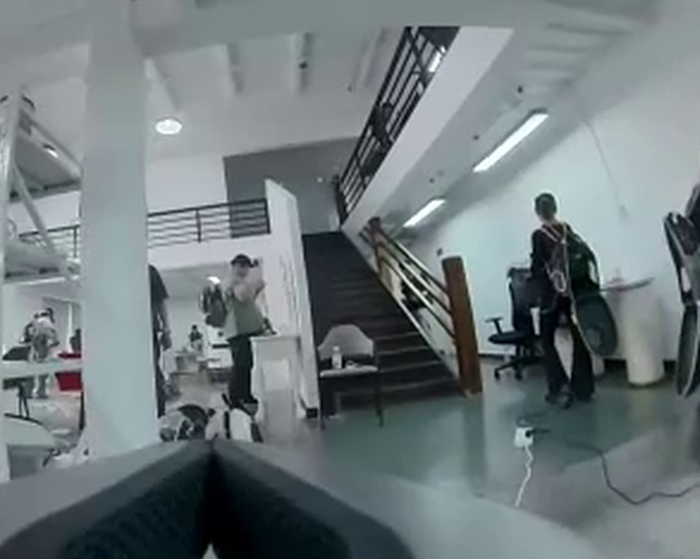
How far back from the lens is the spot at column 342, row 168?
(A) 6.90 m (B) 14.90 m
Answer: A
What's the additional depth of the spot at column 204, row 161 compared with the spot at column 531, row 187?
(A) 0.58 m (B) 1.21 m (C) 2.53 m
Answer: C
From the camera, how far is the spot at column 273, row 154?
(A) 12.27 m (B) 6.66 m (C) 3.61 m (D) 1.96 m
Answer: B
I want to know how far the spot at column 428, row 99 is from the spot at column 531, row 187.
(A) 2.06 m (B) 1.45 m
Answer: B
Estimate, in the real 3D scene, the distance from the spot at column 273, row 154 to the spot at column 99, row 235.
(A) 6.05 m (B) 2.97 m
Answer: A
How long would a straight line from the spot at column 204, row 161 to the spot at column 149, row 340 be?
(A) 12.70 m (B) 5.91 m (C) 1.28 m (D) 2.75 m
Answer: B
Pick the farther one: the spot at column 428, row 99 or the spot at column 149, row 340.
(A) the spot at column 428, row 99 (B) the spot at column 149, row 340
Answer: A
